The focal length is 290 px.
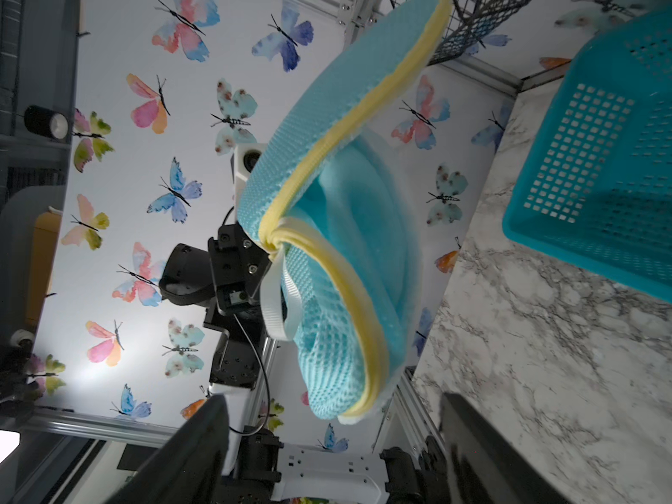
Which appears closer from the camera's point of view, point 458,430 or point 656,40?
point 458,430

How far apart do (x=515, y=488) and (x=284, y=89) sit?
70.6 centimetres

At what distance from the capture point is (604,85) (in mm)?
393

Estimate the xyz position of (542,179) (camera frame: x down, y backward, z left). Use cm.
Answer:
(-9.8, -42.7, -30.1)

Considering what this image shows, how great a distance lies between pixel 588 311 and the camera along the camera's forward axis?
15.91 inches

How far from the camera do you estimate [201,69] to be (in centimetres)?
60.6

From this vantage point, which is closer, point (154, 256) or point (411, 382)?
point (154, 256)

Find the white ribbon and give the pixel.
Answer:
[277, 302]

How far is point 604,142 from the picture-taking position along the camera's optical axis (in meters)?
0.411

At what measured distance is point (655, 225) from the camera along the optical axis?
35.5 cm

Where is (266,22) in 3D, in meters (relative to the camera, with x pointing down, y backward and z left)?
(-0.448, -0.592, 0.148)

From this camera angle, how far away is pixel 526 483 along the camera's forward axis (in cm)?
6.2

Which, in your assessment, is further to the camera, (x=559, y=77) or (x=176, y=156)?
(x=176, y=156)

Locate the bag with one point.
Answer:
(336, 218)

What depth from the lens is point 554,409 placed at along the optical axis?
419 millimetres

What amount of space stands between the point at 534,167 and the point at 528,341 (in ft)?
0.847

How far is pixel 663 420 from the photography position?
0.313 m

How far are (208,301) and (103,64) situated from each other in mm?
627

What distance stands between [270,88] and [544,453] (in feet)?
2.555
